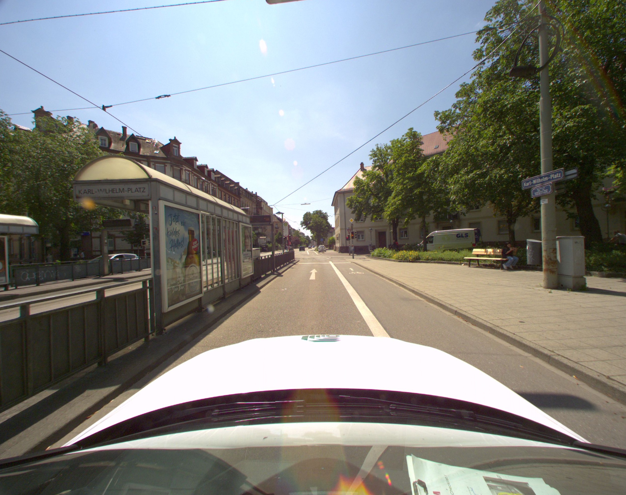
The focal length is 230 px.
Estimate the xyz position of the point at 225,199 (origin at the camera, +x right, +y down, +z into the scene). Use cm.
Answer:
(-2249, -1116, 5727)

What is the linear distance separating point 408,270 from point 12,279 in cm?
1709

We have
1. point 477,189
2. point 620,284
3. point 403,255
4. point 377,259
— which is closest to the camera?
point 620,284

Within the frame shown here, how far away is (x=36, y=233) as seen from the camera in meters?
9.12

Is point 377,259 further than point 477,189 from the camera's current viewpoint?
Yes

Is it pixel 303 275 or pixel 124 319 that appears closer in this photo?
pixel 124 319

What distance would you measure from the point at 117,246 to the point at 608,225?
54195 mm

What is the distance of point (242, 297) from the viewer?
6.76m

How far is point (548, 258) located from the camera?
615cm

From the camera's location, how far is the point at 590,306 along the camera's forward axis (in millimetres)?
4633

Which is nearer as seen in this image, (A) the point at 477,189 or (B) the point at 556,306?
(B) the point at 556,306

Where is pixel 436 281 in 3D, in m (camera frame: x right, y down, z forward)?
(4.26, 1.27, 8.41)

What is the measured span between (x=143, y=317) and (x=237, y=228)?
450 centimetres

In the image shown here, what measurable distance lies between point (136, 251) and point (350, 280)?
37772 mm

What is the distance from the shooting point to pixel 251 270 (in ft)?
29.2

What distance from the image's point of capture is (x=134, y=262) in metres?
15.7

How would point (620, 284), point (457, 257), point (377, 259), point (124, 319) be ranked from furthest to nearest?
point (377, 259) > point (457, 257) > point (620, 284) > point (124, 319)

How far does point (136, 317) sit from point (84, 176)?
2557 millimetres

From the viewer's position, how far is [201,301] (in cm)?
520

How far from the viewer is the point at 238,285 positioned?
7.64 m

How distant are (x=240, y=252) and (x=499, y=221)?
103 feet

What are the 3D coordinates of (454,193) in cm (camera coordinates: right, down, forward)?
(646, -242, 1102)

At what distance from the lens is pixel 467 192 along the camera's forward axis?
35.5 feet
